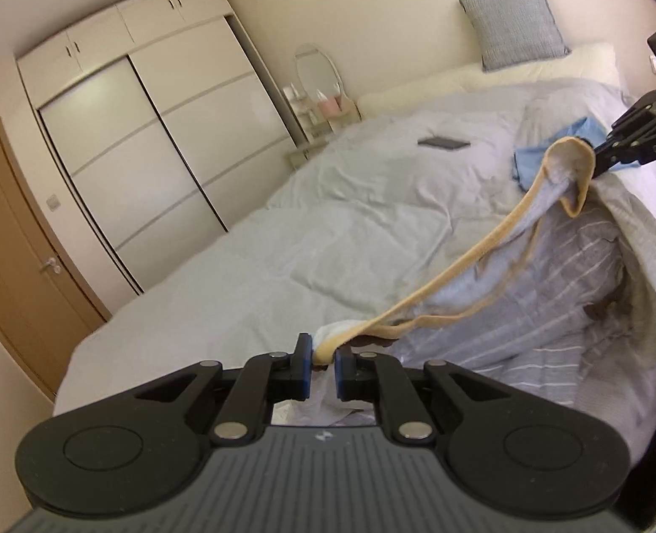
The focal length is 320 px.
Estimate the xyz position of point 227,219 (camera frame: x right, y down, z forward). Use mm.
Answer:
(-765, -356, 2298)

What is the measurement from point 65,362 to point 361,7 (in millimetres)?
3181

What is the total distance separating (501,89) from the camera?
2.589 ft

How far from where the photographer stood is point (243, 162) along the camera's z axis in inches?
90.82

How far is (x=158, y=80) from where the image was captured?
1900mm

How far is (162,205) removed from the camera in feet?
6.842

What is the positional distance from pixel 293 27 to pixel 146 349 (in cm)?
220.5

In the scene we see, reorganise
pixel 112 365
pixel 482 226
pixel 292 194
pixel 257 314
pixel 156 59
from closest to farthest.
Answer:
1. pixel 482 226
2. pixel 257 314
3. pixel 112 365
4. pixel 292 194
5. pixel 156 59

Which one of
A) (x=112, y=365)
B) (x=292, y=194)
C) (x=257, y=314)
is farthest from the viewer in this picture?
(x=292, y=194)

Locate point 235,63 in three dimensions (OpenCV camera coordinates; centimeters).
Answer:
(-77.6, -171.3, 218.5)

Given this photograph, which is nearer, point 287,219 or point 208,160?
point 287,219

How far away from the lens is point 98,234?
1.852 m

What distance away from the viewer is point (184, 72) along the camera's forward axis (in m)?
1.995

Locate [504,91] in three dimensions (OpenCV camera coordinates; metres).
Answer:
(0.562, -0.560, 0.775)

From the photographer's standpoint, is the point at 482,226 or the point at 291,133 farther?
the point at 291,133

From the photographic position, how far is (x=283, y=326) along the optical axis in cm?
46.8

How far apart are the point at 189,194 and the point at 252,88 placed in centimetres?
102.9

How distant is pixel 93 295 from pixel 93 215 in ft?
1.938

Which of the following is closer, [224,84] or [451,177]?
[451,177]

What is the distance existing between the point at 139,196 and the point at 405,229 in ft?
7.059

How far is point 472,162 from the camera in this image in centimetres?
59.5

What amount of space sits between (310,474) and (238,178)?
8.087 ft

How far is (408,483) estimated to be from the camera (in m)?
0.046
